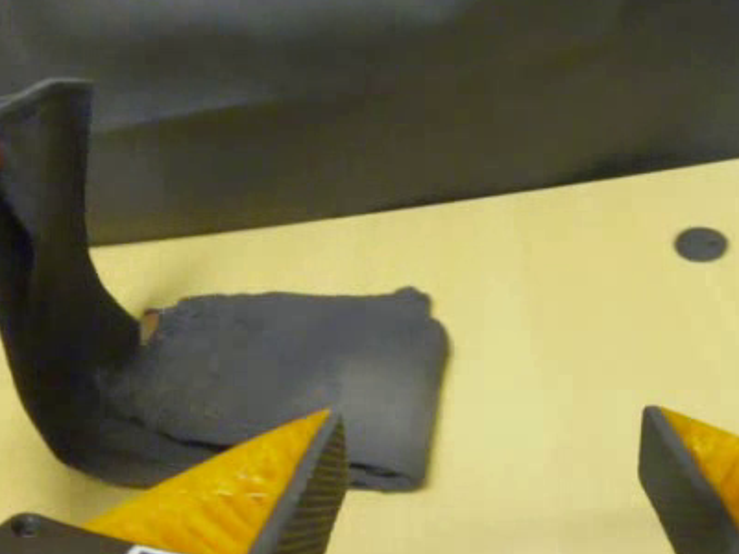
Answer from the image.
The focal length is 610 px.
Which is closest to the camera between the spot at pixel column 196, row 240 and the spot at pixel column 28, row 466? the spot at pixel column 28, row 466
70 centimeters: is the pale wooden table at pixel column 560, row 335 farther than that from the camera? no
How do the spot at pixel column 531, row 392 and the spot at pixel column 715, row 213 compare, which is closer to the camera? the spot at pixel column 531, row 392
